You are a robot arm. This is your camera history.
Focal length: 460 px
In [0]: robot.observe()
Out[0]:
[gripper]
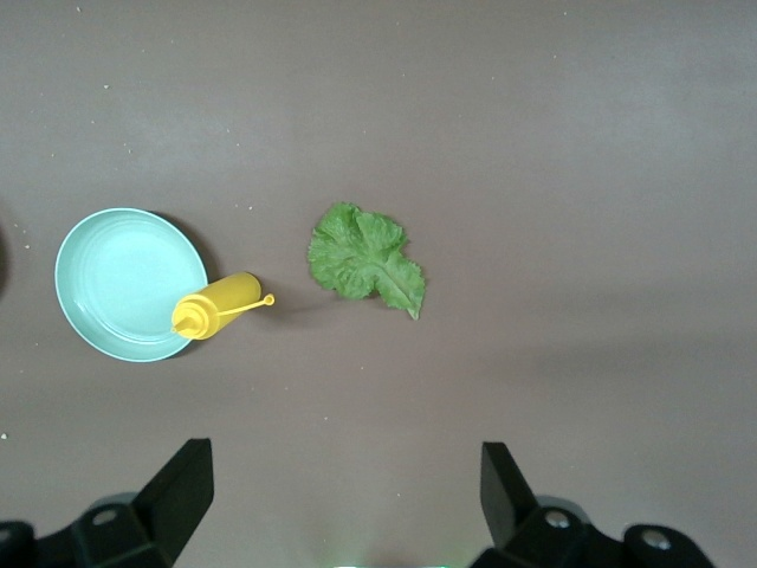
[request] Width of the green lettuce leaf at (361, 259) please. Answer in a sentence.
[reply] The true width of the green lettuce leaf at (361, 259) is 5.7 inches.
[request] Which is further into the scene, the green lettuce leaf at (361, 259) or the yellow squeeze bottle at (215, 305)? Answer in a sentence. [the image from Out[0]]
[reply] Between the green lettuce leaf at (361, 259) and the yellow squeeze bottle at (215, 305), the more distant from the lens is the green lettuce leaf.
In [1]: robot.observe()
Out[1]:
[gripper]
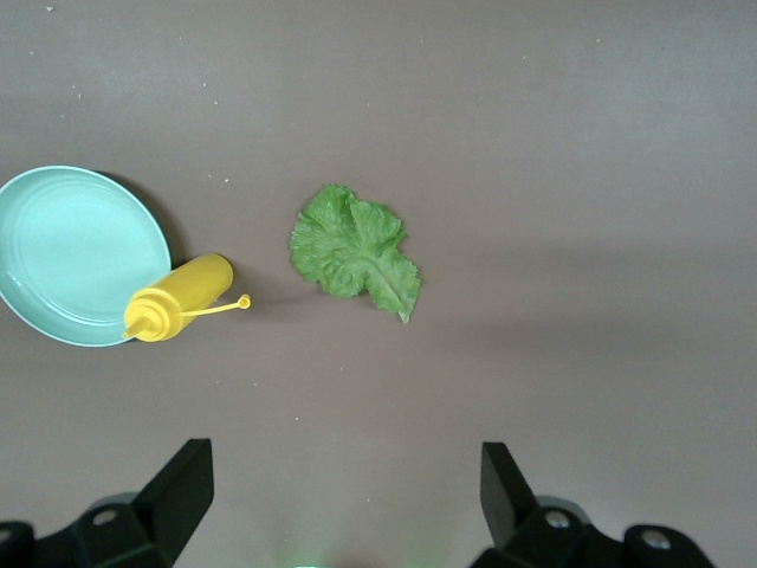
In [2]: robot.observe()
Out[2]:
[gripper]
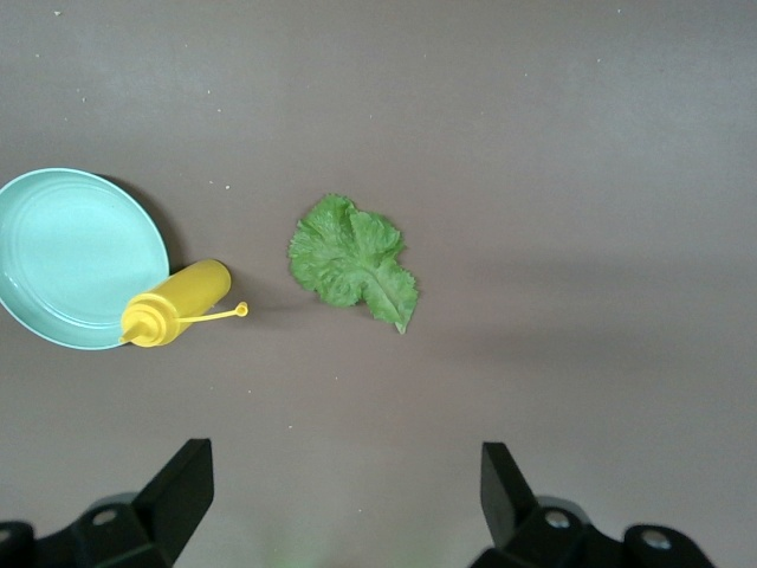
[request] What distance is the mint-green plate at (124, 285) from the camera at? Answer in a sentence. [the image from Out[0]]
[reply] Seen from the camera, the mint-green plate at (124, 285) lies at a depth of 23.4 inches.
